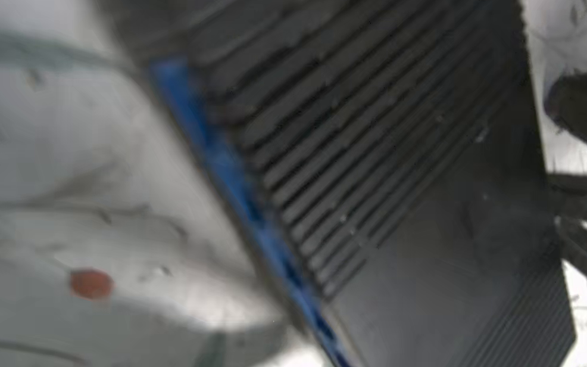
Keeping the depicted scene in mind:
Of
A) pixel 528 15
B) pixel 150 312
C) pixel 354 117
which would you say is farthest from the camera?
pixel 528 15

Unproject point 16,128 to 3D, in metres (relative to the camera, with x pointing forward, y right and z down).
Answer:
(0.067, -0.045, -0.008)

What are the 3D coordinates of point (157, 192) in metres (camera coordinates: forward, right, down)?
(0.080, -0.027, 0.002)

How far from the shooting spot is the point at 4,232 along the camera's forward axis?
6.9 cm

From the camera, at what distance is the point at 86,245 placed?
3.00 inches

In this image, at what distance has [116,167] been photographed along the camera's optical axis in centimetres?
7.5

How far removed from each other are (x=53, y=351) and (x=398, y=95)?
7.8 centimetres

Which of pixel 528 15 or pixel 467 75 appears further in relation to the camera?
pixel 528 15

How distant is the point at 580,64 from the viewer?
13.9 centimetres

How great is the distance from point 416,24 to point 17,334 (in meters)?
0.088

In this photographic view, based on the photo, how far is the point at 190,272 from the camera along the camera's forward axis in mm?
88

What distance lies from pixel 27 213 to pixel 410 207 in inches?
2.69

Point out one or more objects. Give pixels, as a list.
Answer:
- blue strip [225,166]

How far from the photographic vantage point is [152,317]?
8.6 cm

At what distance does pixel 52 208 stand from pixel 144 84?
26 millimetres

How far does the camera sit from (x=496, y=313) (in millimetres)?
98

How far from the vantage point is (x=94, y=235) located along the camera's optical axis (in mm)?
76

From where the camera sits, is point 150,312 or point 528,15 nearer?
point 150,312
